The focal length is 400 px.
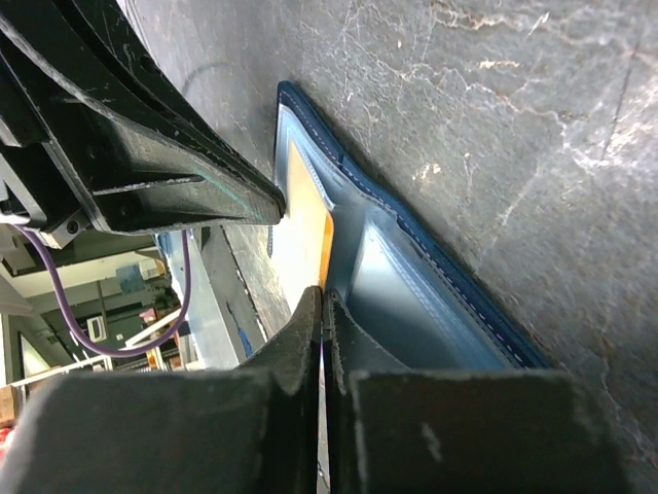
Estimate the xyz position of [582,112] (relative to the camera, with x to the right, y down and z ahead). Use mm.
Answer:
(44, -23, 69)

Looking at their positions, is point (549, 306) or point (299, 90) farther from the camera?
point (299, 90)

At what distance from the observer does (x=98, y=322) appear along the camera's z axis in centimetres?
494.5

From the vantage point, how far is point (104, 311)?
16.406 ft

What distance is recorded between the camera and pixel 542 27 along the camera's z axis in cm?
7.1

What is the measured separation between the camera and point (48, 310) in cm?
543.0

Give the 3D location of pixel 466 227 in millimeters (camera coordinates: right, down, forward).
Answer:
(34, -5, 99)

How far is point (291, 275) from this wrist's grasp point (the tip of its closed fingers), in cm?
6.4

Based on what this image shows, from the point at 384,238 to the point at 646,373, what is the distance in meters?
0.070

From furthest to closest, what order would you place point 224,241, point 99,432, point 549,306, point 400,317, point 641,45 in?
point 224,241, point 400,317, point 549,306, point 641,45, point 99,432

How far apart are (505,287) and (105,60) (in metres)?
0.162

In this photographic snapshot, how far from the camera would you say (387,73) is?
111mm

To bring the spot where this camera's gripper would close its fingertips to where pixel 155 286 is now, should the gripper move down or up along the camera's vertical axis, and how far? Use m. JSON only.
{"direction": "down", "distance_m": 0.499}

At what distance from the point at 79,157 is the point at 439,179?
144 millimetres

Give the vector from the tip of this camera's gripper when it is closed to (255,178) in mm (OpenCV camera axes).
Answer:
(-28, -47, 21)

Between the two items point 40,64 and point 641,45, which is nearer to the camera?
point 641,45

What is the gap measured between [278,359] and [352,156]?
7.9 centimetres

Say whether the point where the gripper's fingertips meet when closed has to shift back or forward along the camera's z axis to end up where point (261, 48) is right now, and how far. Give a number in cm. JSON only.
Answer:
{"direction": "forward", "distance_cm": 3.4}

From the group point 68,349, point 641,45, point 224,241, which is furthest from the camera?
point 68,349

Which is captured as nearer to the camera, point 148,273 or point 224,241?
point 224,241

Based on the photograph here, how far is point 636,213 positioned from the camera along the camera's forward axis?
6.5 cm

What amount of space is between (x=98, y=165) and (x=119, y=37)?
0.052 metres

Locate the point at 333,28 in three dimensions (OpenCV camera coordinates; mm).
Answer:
(2, -71, 129)

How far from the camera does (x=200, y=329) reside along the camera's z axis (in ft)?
2.052

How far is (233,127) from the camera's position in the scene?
0.816 ft

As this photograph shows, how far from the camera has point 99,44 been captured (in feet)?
0.493

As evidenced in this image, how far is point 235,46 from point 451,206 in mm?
168
